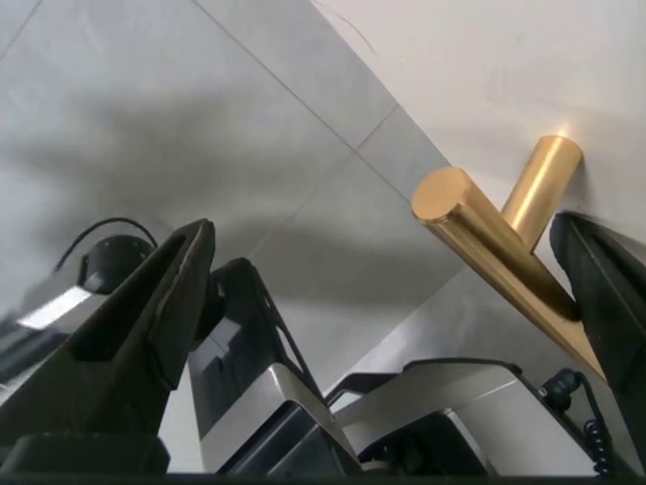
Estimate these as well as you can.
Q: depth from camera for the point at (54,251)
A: 64.1cm
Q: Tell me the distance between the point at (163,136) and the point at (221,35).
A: 14.9cm
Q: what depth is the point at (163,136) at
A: 56.9cm
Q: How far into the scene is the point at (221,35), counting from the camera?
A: 49.8cm
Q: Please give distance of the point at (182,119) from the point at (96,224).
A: 20.2cm
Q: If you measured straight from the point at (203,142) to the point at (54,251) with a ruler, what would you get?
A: 27.1cm
